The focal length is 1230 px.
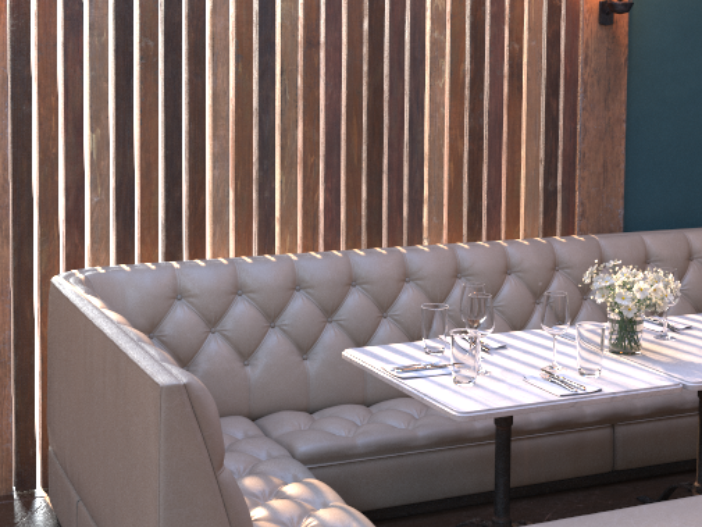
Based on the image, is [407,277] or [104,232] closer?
[104,232]

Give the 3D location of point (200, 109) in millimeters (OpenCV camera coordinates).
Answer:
(-586, -602, 4762)

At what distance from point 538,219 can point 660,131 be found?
2.58ft

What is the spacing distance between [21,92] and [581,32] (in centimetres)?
247

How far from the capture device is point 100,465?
12.0ft

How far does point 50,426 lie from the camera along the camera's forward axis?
4.36 meters

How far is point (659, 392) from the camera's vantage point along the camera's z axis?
3.76 metres

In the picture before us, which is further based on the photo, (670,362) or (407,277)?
(407,277)

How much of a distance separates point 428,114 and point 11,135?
1731 millimetres

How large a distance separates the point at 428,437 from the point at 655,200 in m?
1.94

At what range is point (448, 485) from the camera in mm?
4546

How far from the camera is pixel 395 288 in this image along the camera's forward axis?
4973 mm

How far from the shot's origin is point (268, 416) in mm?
4679

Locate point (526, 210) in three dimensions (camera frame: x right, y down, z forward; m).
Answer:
(0.77, -0.24, 5.45)

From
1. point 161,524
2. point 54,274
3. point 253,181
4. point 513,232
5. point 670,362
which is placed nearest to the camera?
point 161,524

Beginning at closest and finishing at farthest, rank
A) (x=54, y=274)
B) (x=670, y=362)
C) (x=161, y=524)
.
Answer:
1. (x=161, y=524)
2. (x=670, y=362)
3. (x=54, y=274)

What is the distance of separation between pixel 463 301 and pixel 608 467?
4.03ft

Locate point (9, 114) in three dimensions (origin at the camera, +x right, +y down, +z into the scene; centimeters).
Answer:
(-127, -55, 453)

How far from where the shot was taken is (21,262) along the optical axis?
4581mm

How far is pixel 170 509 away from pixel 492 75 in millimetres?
2800

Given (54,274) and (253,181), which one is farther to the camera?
(253,181)

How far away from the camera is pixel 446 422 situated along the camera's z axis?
4592mm

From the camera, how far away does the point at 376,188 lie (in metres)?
5.13
